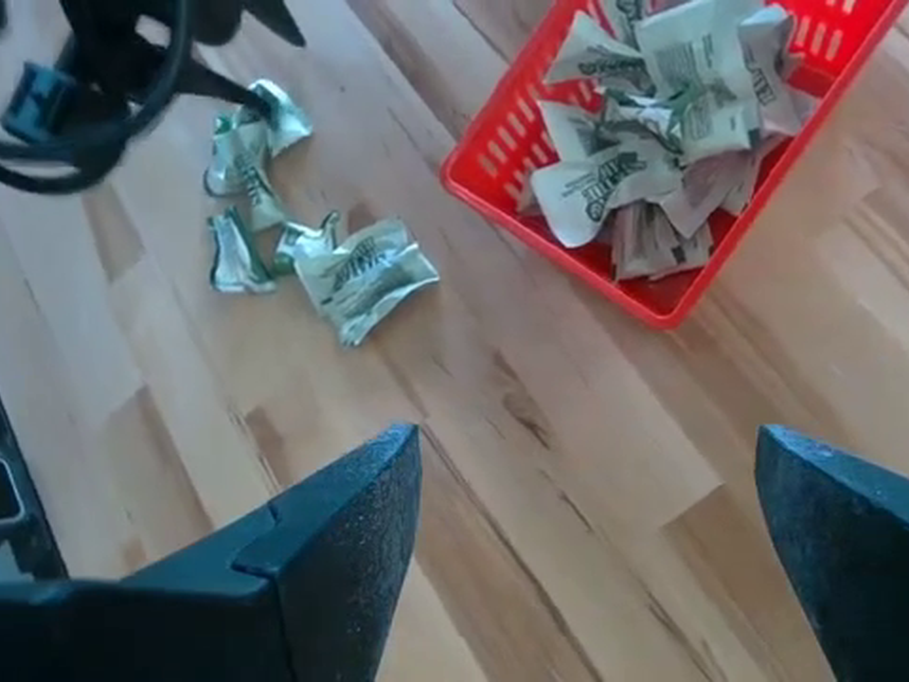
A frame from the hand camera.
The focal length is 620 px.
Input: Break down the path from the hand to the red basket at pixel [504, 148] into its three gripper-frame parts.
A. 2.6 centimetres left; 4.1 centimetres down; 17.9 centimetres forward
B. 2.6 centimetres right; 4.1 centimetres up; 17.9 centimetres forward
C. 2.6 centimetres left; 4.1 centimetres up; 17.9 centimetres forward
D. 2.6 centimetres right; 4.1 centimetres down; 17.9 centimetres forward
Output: C
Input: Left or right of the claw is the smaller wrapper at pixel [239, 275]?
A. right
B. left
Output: B
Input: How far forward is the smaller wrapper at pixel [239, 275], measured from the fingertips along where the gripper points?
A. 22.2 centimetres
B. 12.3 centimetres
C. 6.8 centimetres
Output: A
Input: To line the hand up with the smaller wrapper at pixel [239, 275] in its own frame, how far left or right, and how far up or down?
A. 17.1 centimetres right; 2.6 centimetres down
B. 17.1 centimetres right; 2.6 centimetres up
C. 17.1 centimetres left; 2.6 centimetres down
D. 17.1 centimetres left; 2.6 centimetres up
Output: C
